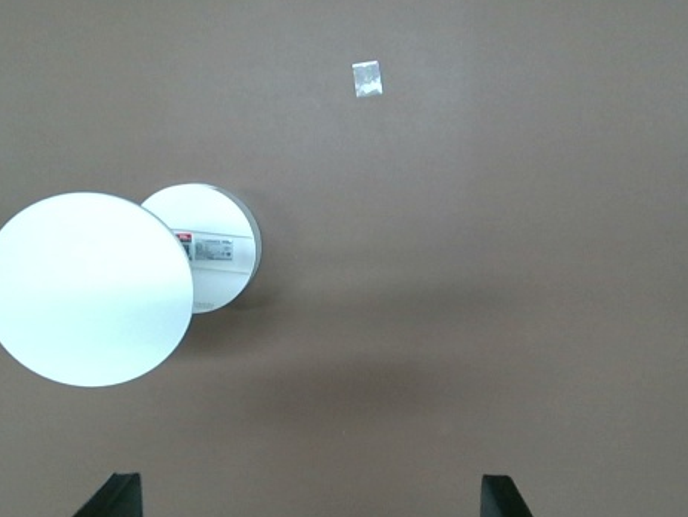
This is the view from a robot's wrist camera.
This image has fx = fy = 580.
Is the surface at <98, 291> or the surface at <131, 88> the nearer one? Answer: The surface at <98, 291> is the nearer one.
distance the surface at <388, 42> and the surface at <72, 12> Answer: Somewhere around 286 mm.
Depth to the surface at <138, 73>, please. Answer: About 529 mm.
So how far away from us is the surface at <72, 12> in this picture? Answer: Depth: 521 mm.
